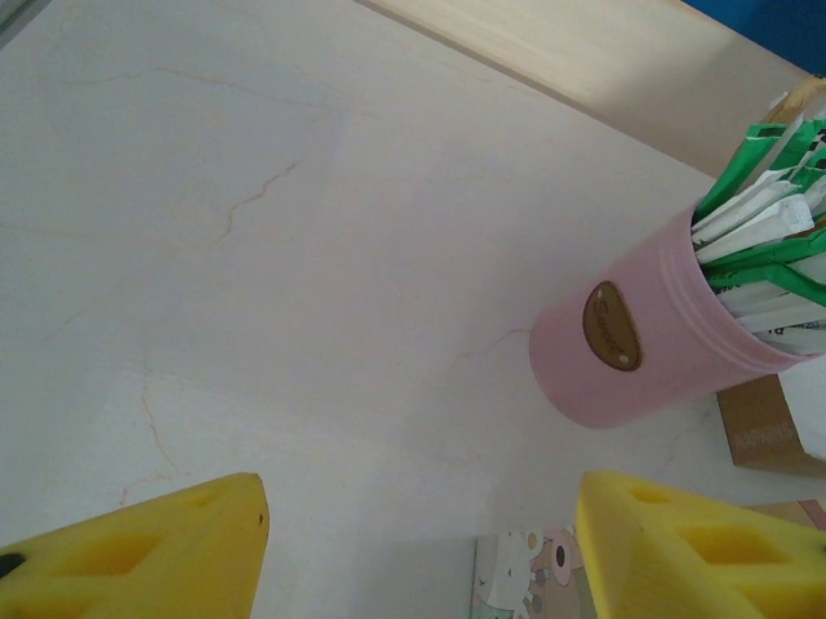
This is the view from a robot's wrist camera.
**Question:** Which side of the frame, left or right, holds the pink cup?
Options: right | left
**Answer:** right

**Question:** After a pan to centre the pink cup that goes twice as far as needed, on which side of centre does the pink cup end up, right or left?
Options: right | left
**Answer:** left

